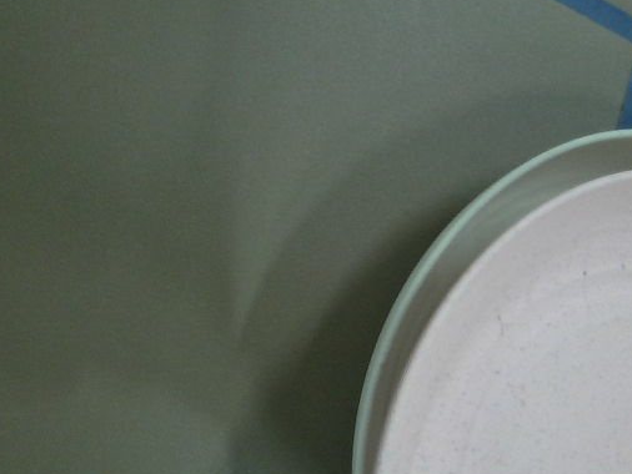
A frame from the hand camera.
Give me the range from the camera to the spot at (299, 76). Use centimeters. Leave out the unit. 19.1
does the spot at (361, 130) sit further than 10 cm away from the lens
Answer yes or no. Yes
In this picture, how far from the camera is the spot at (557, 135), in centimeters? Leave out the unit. 22.5
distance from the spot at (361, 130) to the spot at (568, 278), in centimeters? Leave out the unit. 8.8
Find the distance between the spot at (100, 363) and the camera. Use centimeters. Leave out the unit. 17.6
